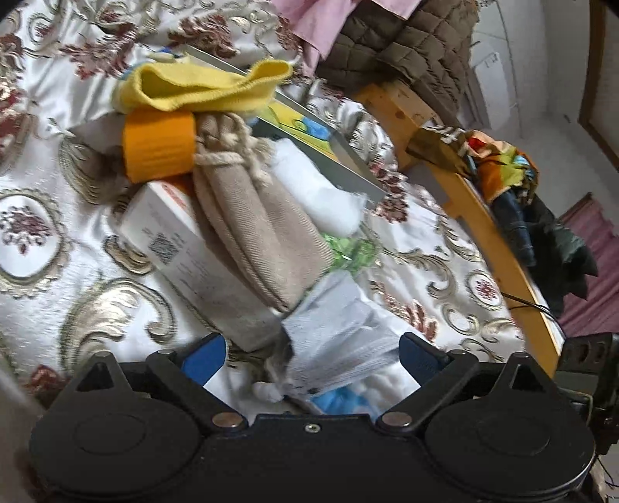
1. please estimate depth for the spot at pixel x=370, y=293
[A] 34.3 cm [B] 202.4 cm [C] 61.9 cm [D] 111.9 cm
[A] 34.3 cm
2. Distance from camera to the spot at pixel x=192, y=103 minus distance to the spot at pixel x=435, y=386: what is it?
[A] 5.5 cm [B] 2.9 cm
[A] 5.5 cm
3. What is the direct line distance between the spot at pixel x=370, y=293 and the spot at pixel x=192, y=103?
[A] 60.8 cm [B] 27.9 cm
[B] 27.9 cm
